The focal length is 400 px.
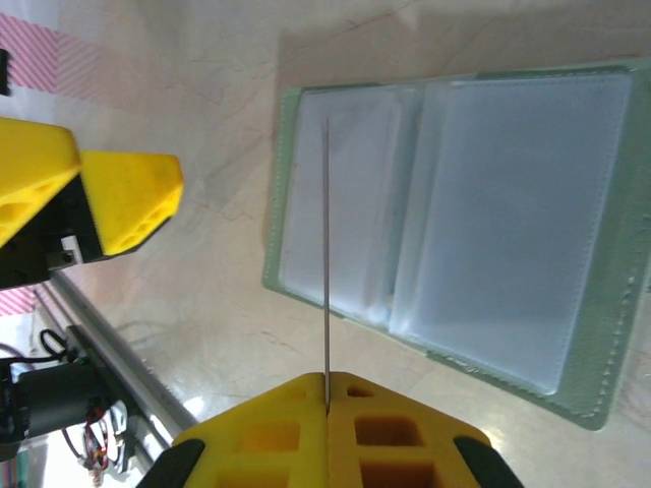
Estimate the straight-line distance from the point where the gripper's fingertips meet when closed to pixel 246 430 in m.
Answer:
0.027

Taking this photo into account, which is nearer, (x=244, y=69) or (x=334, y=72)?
(x=334, y=72)

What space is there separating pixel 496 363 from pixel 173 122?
0.276m

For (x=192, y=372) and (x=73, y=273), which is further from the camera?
(x=73, y=273)

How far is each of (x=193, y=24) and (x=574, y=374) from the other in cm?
30.3

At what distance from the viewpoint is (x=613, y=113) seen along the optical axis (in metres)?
0.109

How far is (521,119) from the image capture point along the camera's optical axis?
0.126 metres

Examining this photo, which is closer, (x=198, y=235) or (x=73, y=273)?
(x=198, y=235)

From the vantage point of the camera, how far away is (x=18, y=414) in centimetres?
34.3

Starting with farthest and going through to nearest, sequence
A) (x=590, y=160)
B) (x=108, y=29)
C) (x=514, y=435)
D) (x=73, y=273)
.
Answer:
(x=73, y=273)
(x=108, y=29)
(x=514, y=435)
(x=590, y=160)

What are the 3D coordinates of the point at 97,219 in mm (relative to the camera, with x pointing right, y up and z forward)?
(-113, 13, 200)

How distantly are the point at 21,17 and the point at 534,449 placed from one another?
2.435 feet

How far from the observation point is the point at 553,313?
0.392ft

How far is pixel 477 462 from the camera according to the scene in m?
0.057

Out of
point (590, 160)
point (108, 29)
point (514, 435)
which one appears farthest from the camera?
point (108, 29)

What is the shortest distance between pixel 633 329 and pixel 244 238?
18.8cm

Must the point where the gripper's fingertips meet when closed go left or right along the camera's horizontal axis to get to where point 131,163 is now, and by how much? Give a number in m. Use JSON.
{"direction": "left", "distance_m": 0.095}

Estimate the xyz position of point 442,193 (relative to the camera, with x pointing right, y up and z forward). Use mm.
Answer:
(44, 19, 143)

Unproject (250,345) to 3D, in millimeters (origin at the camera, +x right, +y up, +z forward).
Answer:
(-41, -59, 236)

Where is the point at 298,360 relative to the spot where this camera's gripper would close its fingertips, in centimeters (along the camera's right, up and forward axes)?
(-1.3, -2.5, 11.5)

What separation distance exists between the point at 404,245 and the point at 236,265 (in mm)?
126

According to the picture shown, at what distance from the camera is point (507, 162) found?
128mm

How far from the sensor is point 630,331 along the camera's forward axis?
0.352 feet

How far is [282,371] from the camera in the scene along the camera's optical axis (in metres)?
0.217

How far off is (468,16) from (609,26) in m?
0.046

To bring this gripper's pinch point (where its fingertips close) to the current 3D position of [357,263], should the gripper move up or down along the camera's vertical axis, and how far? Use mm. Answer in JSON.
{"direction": "up", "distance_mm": 27}

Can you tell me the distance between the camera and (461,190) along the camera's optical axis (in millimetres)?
138
